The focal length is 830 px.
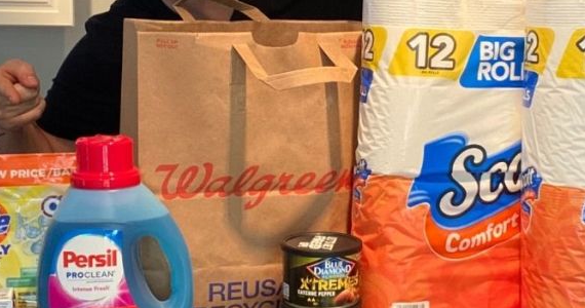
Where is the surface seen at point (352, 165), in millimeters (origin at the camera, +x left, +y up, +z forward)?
(-60, -12, 825)

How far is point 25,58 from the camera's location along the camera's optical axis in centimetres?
324

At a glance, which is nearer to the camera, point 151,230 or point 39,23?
point 151,230

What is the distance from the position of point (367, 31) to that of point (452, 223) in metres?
0.19

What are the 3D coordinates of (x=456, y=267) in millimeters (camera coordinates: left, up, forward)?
(-153, -106, 771)

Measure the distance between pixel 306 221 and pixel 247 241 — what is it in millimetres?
61

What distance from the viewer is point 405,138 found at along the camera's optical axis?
0.75 m

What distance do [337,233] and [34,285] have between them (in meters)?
0.29

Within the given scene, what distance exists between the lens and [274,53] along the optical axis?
0.78 meters

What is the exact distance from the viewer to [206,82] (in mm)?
763

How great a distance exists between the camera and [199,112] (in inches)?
30.1

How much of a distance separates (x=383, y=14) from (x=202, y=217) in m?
0.25

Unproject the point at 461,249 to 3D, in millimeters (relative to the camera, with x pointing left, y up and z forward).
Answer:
(-158, -90, 770)

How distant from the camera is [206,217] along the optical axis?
2.57 ft

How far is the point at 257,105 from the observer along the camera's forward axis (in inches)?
30.7

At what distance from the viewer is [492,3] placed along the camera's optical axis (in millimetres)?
746

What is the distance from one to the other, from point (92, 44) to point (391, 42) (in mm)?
854

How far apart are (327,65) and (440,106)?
126 mm

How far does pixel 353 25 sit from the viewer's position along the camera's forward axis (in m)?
0.83

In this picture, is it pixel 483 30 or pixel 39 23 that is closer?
pixel 483 30

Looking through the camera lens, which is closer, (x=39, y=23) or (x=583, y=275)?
(x=583, y=275)
